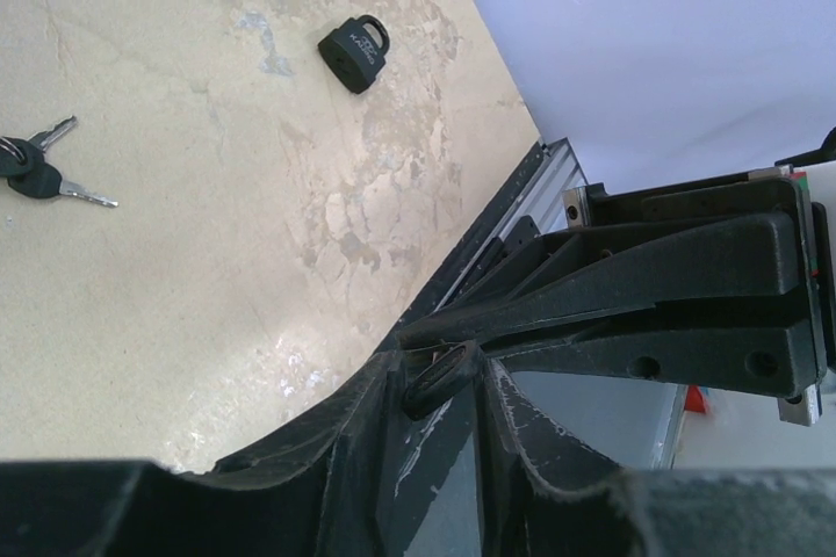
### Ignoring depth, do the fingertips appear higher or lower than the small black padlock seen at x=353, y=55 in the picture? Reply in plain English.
In the picture, the fingertips appear lower than the small black padlock seen at x=353, y=55.

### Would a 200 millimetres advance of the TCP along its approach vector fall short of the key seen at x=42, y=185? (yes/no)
No.

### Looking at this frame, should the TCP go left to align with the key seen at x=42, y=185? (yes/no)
Yes.

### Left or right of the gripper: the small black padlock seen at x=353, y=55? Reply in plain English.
To center on the small black padlock seen at x=353, y=55, the arm must translate left.

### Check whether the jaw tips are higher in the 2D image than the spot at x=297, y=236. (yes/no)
No.

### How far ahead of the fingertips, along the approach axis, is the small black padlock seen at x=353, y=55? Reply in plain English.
The fingertips would come level with the small black padlock seen at x=353, y=55 after a forward move of 0.381 metres.

